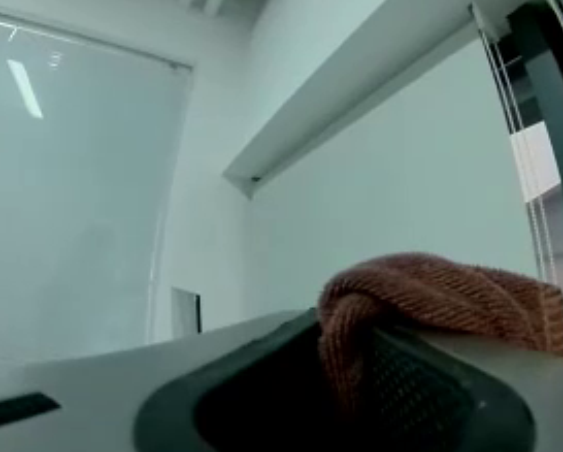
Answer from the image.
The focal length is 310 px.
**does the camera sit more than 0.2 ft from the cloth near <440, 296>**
yes

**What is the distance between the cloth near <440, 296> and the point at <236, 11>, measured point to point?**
~7.3 ft

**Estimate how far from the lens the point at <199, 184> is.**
~5.0 ft

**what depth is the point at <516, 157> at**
~1.3 ft

